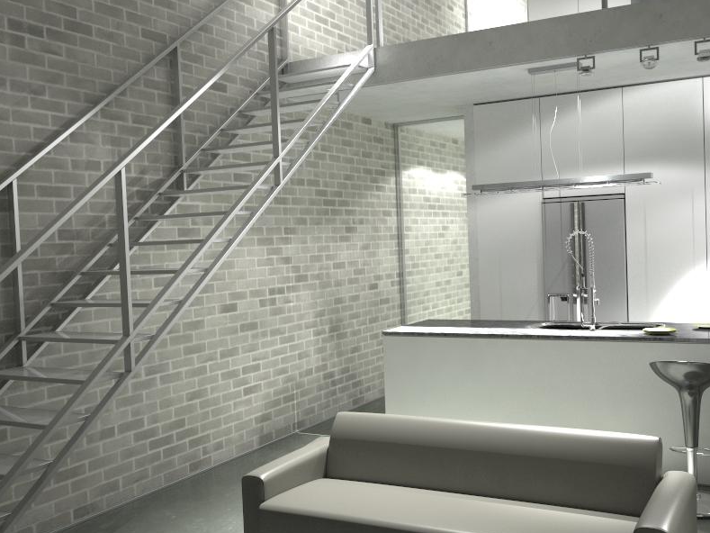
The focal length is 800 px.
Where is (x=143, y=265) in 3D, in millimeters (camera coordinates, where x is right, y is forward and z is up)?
(-1470, 5583, 9)

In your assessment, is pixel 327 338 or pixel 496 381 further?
pixel 327 338

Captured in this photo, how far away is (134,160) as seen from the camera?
553cm

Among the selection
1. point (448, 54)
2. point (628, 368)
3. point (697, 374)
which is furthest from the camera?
point (448, 54)

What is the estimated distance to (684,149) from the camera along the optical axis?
6890mm

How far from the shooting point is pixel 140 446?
5526 millimetres

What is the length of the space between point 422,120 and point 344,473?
17.1 ft

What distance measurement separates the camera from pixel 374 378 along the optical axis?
848cm

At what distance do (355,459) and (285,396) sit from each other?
2668mm

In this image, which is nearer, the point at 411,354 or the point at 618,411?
the point at 618,411

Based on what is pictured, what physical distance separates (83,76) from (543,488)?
3742 millimetres

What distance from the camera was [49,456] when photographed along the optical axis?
192 inches

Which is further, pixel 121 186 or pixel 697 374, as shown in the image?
pixel 697 374

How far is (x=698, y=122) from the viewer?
269 inches

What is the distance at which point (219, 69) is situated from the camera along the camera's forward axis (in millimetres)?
4931

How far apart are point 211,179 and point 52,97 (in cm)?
152

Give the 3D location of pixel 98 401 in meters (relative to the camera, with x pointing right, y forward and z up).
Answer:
(-1.66, 5.21, -0.87)

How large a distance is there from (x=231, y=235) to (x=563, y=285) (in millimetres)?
3139

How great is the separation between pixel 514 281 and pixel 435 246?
4.35 feet

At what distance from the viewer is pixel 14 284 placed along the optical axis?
4.64m

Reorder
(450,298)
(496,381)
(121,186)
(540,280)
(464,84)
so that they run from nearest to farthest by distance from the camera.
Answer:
1. (121,186)
2. (496,381)
3. (464,84)
4. (540,280)
5. (450,298)

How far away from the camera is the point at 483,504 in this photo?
3.84 meters

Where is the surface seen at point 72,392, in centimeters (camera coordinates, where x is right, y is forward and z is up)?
(-177, 503, -79)
